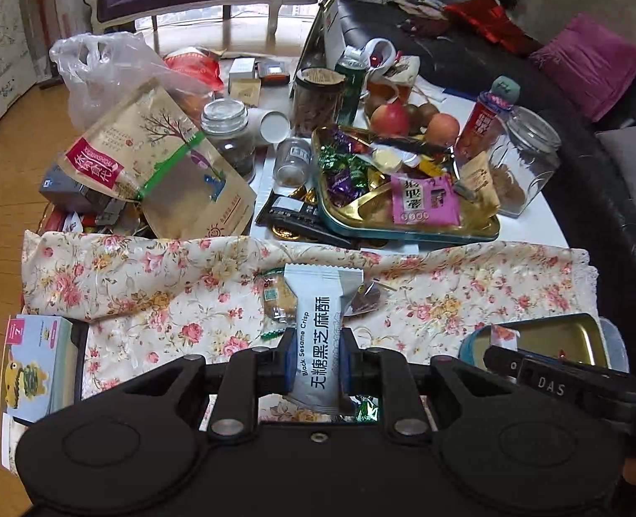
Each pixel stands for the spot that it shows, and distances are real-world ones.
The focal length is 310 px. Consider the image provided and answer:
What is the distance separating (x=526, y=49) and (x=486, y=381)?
77.35 inches

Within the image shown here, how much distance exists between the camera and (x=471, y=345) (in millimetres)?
340

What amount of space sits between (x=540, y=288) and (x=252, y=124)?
0.549 meters

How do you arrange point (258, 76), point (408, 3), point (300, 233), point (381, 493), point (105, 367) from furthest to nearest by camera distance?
point (408, 3), point (258, 76), point (300, 233), point (105, 367), point (381, 493)

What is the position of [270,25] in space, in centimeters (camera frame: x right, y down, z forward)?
(-34.6, -167.6, 176.2)

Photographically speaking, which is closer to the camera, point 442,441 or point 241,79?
point 442,441

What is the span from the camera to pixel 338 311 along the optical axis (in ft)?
0.418

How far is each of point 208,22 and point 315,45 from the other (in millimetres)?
2325

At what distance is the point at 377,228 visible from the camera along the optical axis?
39.0 cm

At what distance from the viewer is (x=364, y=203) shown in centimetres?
39.0

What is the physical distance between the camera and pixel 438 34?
994 millimetres

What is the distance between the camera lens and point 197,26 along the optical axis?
6.152 ft

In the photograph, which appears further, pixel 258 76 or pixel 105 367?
pixel 258 76

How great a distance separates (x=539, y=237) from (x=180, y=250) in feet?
2.085

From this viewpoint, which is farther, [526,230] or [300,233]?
[526,230]

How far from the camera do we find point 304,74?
1.513 ft

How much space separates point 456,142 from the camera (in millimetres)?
602

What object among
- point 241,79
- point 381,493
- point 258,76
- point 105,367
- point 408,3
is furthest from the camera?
point 408,3

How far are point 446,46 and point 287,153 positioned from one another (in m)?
0.981

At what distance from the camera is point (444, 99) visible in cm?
77.1

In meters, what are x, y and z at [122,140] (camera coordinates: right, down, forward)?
(-0.230, -0.140, 0.295)

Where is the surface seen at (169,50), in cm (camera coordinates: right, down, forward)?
(-100.6, -140.8, 158.1)

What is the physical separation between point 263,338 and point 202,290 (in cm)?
9.5
